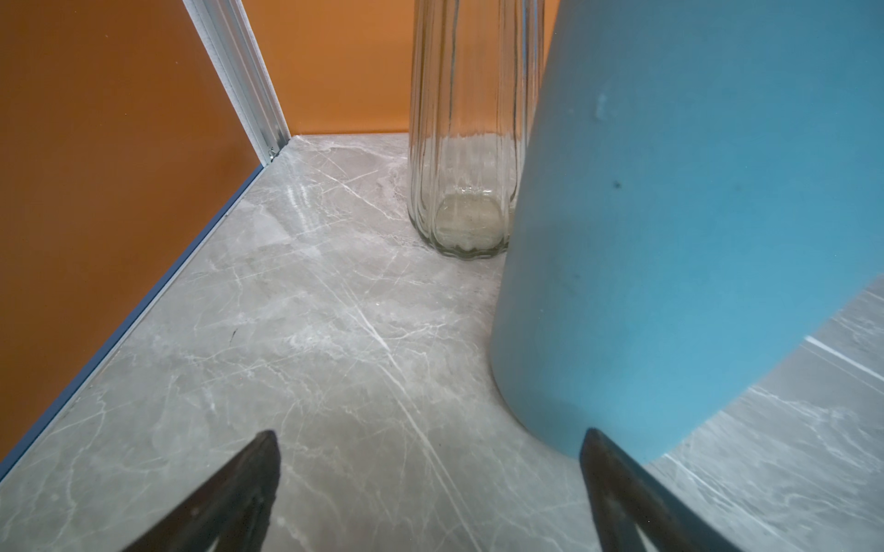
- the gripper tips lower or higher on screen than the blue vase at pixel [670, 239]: Lower.
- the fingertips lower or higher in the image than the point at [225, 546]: Higher.
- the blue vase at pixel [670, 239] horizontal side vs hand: Right.
